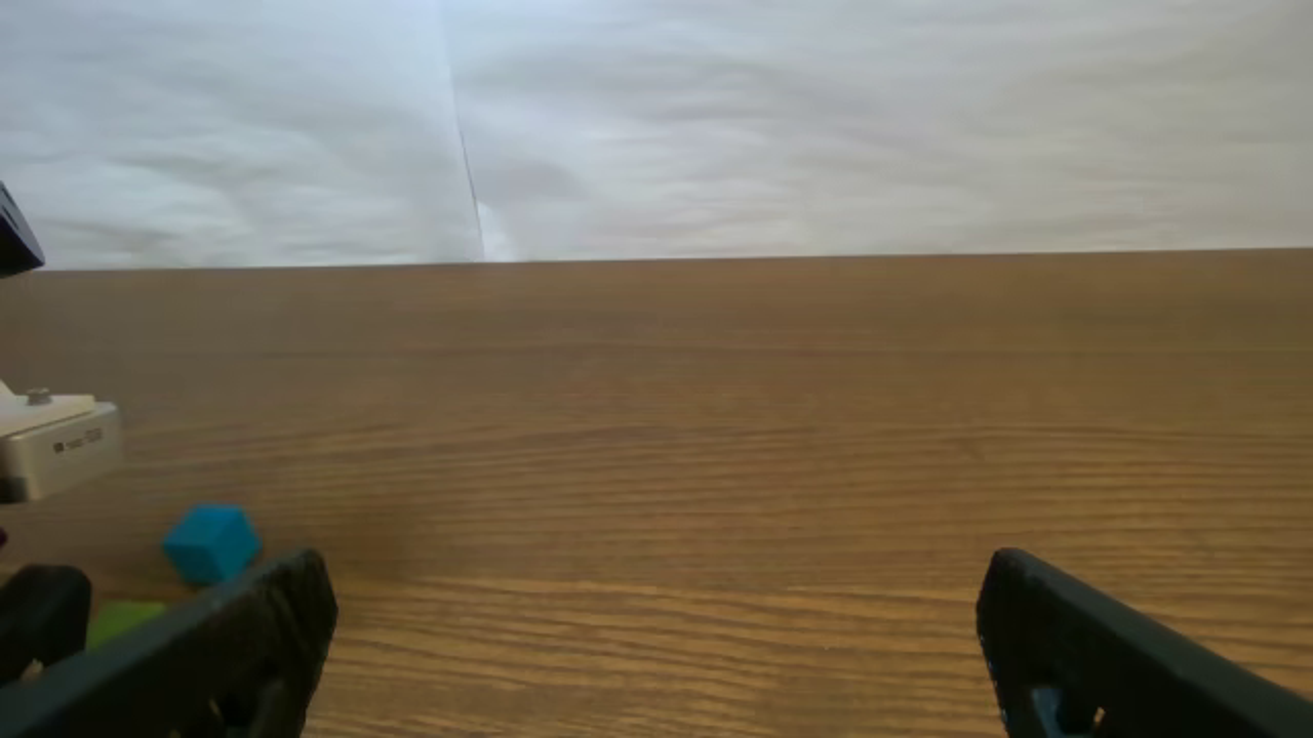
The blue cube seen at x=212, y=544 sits 32.0 cm from the camera.
